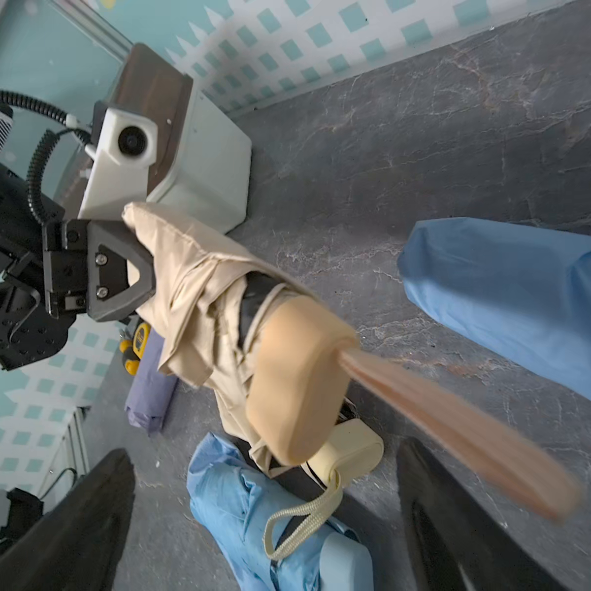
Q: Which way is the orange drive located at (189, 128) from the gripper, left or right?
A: No orange drive in this image
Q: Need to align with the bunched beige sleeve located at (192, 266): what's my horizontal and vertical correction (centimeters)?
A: 2.9 centimeters to the left and 3.2 centimeters up
